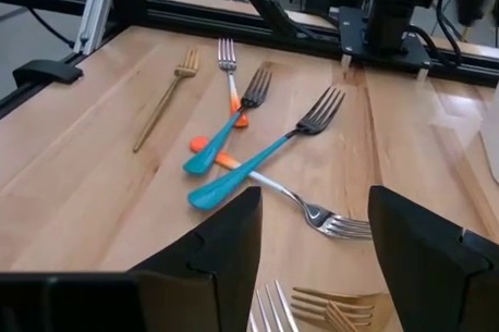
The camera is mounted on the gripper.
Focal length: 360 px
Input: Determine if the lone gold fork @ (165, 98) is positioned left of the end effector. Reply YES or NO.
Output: YES
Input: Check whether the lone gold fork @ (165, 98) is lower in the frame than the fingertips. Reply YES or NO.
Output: NO
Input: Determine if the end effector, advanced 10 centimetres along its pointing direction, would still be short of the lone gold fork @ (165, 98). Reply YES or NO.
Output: YES
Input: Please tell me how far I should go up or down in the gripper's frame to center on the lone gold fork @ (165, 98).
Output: down by 3.0 centimetres
